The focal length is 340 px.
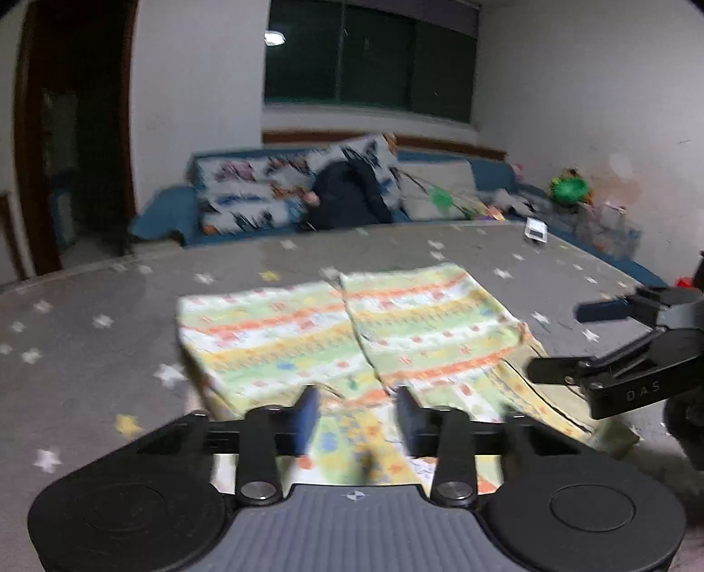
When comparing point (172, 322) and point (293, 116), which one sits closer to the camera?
point (172, 322)

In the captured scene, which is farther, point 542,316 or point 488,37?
point 488,37

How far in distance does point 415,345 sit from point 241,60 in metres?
1.91

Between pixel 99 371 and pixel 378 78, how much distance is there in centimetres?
288.6

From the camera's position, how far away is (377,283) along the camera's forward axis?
1.252 feet

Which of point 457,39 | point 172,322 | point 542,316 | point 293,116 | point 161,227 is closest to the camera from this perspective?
point 172,322

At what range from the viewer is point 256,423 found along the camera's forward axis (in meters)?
0.09

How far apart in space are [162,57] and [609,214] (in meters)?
2.62

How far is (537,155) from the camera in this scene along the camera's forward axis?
220.4 centimetres

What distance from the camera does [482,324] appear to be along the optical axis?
322 mm

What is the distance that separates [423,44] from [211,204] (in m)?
2.32

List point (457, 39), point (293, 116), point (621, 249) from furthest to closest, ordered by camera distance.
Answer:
point (457, 39)
point (293, 116)
point (621, 249)

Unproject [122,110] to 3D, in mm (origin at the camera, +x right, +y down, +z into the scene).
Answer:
(-1247, -986, 1335)

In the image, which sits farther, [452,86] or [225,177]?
[452,86]

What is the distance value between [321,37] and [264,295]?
2.64 m

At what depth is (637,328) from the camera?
330 millimetres

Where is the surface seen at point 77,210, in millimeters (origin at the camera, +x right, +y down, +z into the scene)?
(-2600, -783, 2358)

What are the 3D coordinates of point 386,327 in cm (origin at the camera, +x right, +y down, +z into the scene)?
(3.2, 3.9, 31.0)

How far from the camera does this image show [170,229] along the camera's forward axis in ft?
3.39

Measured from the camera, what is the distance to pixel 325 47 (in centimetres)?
215.6

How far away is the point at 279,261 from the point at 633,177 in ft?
7.26

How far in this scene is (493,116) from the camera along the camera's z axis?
2561 millimetres

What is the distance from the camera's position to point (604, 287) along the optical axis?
441 mm
